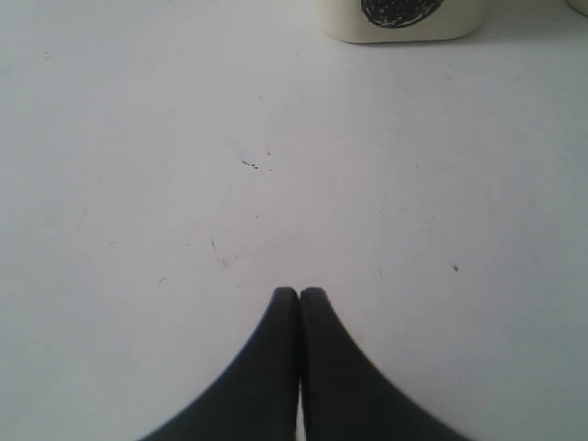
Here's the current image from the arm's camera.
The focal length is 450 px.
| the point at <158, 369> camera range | 22 centimetres |
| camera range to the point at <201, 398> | 7 centimetres |
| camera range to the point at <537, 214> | 27 centimetres |
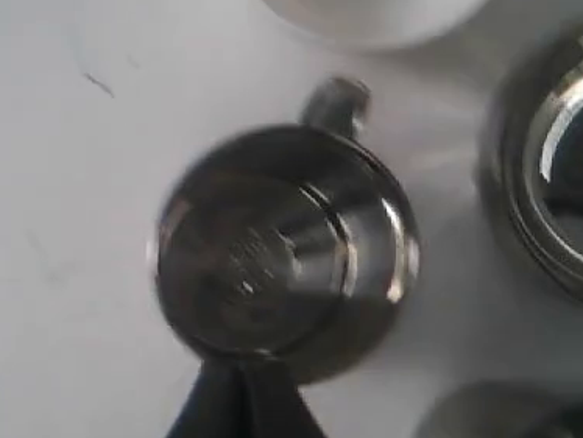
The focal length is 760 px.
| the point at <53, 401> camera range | 29 centimetres |
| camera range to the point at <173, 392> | 30 centimetres |
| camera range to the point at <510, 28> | 35 centimetres |
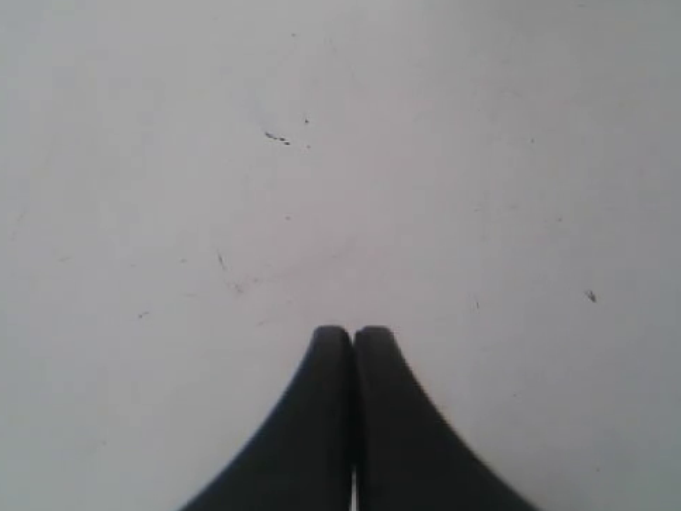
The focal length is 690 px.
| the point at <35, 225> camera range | 29 centimetres |
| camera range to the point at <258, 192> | 29 centimetres |
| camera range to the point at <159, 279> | 26 centimetres |
